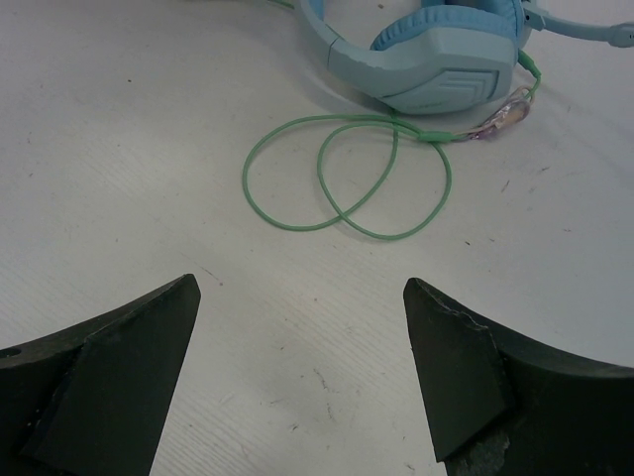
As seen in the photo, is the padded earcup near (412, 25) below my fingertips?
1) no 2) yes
1)
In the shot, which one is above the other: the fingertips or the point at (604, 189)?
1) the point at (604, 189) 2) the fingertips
1)
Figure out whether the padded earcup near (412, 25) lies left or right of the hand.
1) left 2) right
2)
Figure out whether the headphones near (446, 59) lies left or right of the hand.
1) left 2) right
2)
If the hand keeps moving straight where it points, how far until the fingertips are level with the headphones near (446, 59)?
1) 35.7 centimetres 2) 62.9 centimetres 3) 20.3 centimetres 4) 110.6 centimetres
3)
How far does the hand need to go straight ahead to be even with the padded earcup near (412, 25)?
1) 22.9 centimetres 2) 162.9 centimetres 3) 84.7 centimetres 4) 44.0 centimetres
1)
